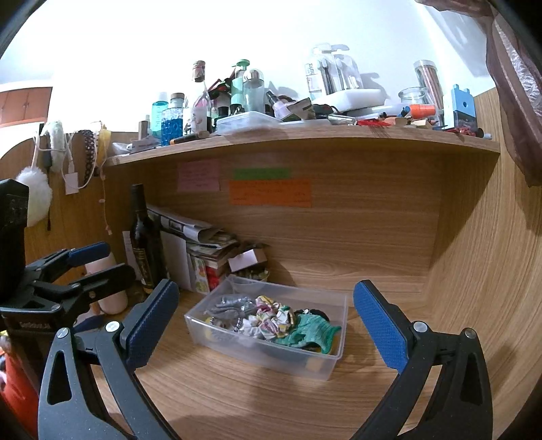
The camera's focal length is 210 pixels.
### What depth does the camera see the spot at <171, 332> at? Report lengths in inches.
about 14.2 in

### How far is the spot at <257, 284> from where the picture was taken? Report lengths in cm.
about 43.3 cm

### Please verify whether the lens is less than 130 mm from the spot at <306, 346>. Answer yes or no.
no

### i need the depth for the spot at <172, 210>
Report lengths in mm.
about 614 mm

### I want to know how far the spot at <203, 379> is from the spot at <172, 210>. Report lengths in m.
about 0.501 m

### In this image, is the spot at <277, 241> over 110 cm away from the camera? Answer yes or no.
no

